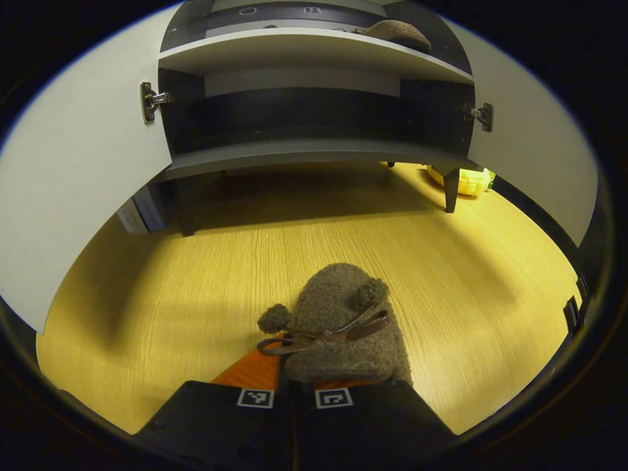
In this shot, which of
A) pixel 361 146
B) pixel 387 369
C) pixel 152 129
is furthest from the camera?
pixel 361 146

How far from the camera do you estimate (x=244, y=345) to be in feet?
0.515

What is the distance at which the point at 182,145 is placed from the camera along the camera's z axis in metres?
0.263

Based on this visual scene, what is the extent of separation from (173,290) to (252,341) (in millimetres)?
123

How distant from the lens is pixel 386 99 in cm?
41.2

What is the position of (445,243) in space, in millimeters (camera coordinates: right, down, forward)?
(198, 13, 270)

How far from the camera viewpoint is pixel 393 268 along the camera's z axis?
0.236 m

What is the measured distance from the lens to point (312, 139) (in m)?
0.271

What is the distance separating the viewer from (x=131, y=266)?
8.70 inches

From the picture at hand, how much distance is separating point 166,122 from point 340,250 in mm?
296

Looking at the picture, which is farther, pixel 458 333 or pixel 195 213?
pixel 195 213

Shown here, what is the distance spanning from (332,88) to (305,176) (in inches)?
10.65

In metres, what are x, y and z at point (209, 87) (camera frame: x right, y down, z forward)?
(-0.233, -0.400, 0.327)

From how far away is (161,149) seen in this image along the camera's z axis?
17.0 centimetres

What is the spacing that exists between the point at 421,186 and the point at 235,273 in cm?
43.1

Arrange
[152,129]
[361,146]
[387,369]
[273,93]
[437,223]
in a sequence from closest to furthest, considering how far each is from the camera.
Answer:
[387,369] → [152,129] → [361,146] → [437,223] → [273,93]

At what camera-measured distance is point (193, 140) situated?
0.314 m

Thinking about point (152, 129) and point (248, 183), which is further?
point (248, 183)

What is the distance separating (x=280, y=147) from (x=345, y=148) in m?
0.078

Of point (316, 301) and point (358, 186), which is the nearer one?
point (316, 301)

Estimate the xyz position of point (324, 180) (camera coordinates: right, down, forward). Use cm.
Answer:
(2.4, -13.2, 42.8)

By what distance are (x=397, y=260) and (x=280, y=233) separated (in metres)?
0.161

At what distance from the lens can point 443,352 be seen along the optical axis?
0.143 metres
